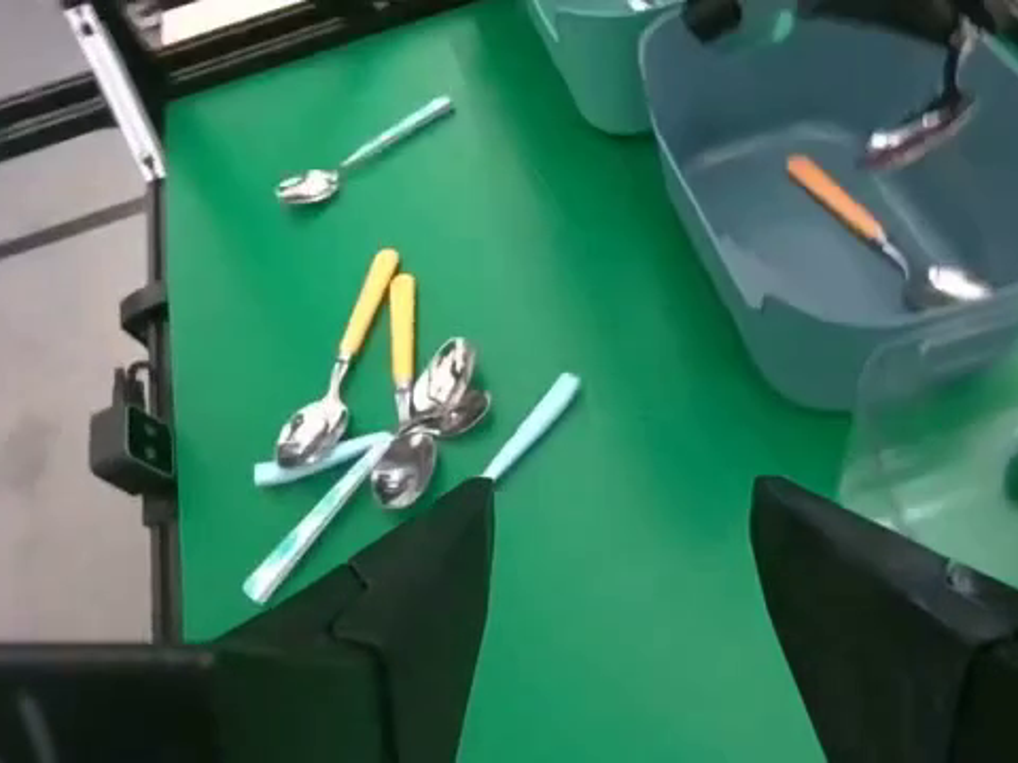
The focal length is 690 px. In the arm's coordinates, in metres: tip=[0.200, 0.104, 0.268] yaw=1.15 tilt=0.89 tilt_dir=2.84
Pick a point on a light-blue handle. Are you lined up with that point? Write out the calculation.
Light-blue handle: at (554, 403)
Going straight down, the gripper lands at: (657, 694)
Error right in the image ~ -0.052 m
Error up in the image ~ 0.170 m
Image right, in the arm's axes = (cos(yaw), sin(yaw)) = (cos(1.15), sin(1.15)) = (0.408, 0.913)
Image up, in the arm's axes = (-sin(yaw), cos(yaw)) = (-0.913, 0.408)
Move = error right * image right + error up * image up = -0.052 * (0.408, 0.913) + 0.170 * (-0.913, 0.408) = (-0.176, 0.022) m
Goal = tip + move = (0.200, 0.104) + (-0.176, 0.022) = (0.024, 0.126) m
Distance to move = sqrt((-0.176)**2 + 0.022**2) = 0.177 m
Lined up (within 0.02 m)? 0.177 >= 0.02, so no
